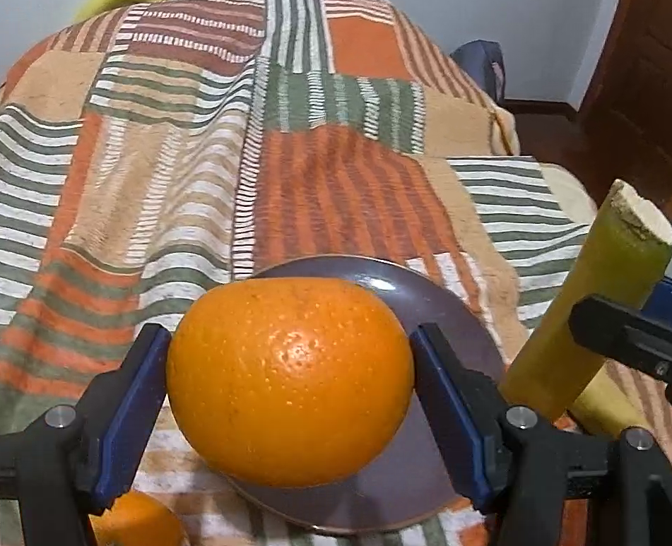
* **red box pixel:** no red box visible
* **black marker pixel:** not in the image
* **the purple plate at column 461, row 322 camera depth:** 0.29 metres
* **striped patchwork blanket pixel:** column 164, row 200
